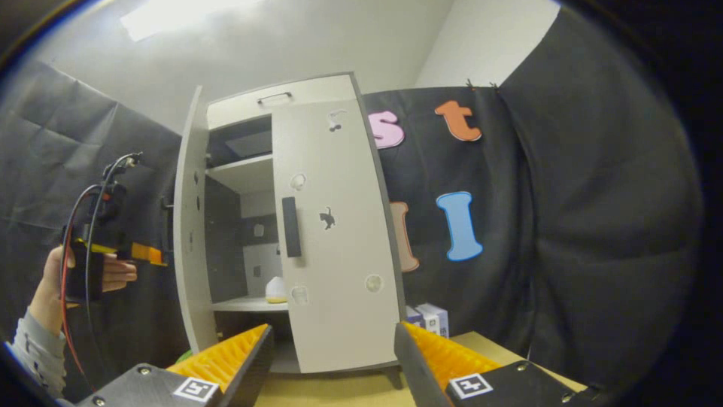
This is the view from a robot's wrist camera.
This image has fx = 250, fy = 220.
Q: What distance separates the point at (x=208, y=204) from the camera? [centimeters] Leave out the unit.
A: 62.4
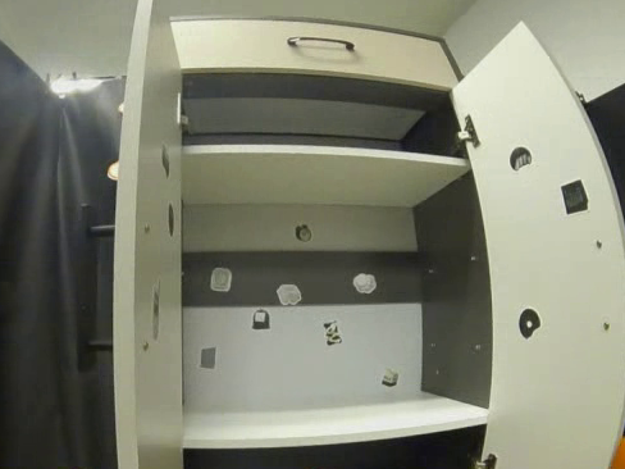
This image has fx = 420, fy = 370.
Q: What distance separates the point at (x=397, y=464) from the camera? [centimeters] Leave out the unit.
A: 71.4
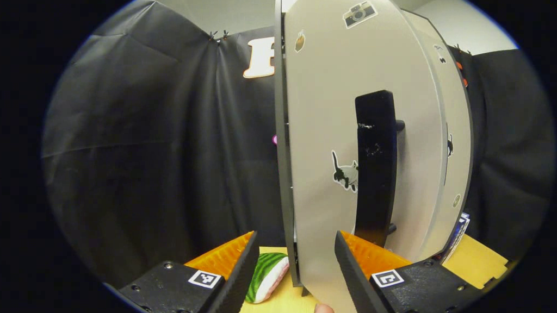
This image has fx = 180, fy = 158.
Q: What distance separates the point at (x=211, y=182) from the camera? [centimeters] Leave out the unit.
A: 75.1
